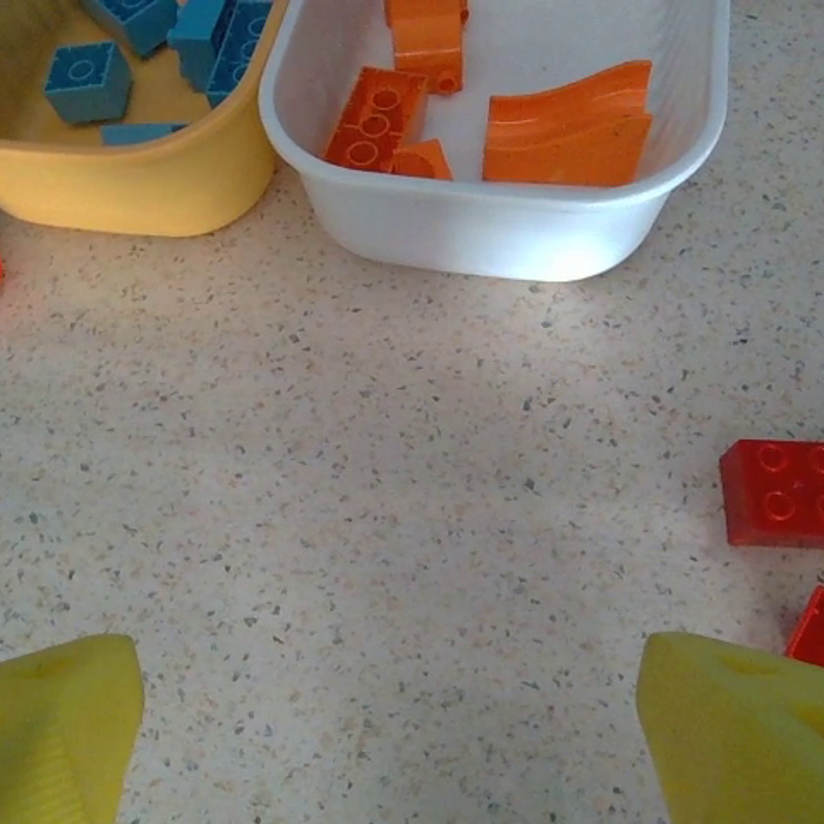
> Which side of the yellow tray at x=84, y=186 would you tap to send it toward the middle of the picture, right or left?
Left.
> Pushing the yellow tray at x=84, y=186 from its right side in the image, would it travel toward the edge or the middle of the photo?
The edge.
